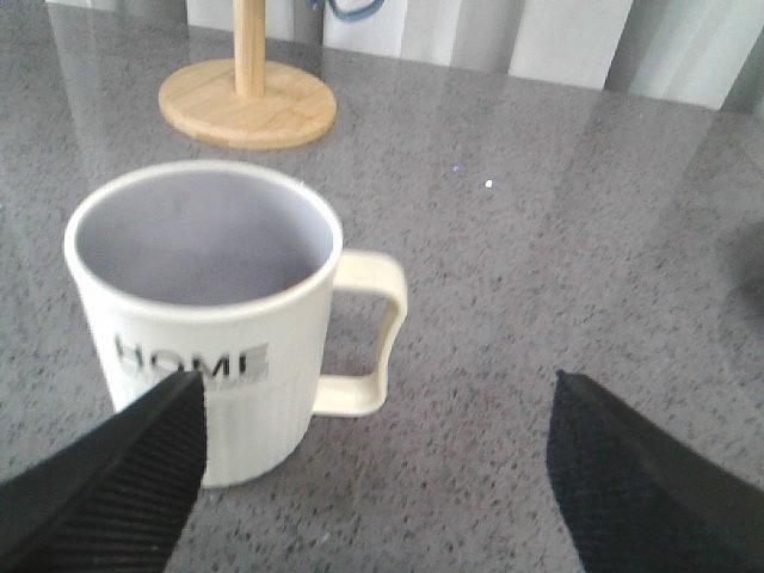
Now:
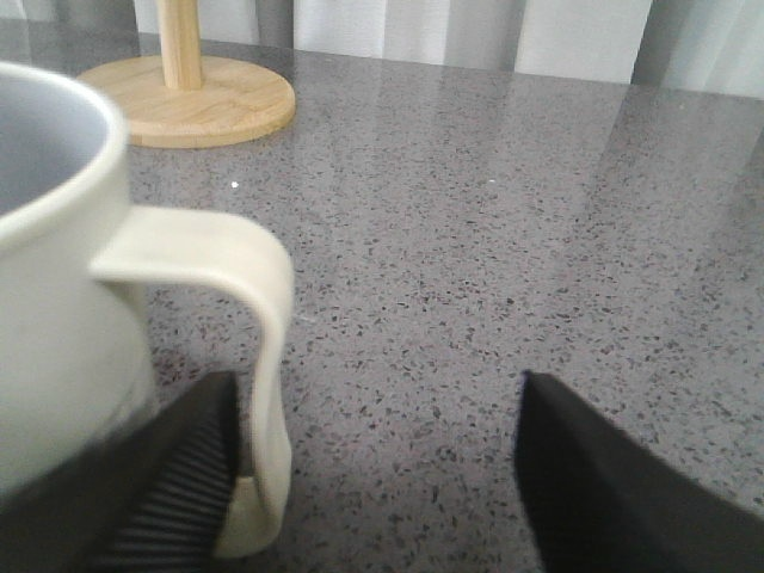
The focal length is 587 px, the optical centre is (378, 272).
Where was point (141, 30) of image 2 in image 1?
[191, 23]
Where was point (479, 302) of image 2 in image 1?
[479, 279]
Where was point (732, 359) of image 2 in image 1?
[639, 322]
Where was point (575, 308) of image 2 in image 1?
[543, 285]
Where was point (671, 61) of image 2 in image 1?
[637, 72]
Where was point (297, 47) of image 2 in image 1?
[327, 44]
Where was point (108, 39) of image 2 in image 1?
[170, 35]
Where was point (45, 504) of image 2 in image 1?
on the gripper
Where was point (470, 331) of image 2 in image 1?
[474, 298]
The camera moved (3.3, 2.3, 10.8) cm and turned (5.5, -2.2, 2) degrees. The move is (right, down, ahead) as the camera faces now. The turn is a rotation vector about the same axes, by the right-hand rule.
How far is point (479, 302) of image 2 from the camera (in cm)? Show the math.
Match in image 1: (479, 279)
Lens distortion: small
Corrected for the turn = (479, 279) rotated by (-5.5, 2.2, -2) degrees = (504, 332)
Parallax in y = 332 - 302 = 30 px
Pixels from centre = 332 - 272 = 60 px
Depth = (focal length * move down - pixels from centre * move ahead) / parallax = (587 * 2.3 - 60 * 10.8) / 30 = (1350.1 - 648) / 30 = 702.1 / 30 = 23.4 cm
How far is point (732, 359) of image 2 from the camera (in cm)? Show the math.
Match in image 1: (639, 322)
Lens distortion: small
Corrected for the turn = (639, 322) rotated by (-5.5, 2.2, -2) degrees = (673, 371)
Parallax in x = 673 - 732 = -59 px
Pixels from centre = 673 - 378 = 295 px
Depth = (focal length * move right - pixels from centre * move ahead) / parallax = (587 * 3.3 - 295 * 10.8) / (-59) = (1937.1 - 3186) / (-59) = -1248.9 / (-59) = 21.2 cm
